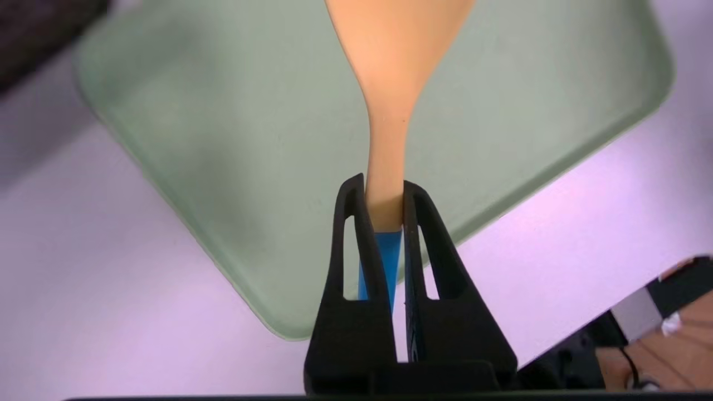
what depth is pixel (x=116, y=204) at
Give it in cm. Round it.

26 centimetres.

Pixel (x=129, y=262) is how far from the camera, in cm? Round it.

27 centimetres.

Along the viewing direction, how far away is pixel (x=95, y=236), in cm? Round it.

26 centimetres.

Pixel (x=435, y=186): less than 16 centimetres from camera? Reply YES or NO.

NO.

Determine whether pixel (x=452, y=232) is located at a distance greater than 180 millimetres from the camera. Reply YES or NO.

YES.

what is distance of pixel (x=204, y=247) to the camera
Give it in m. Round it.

0.27 metres.

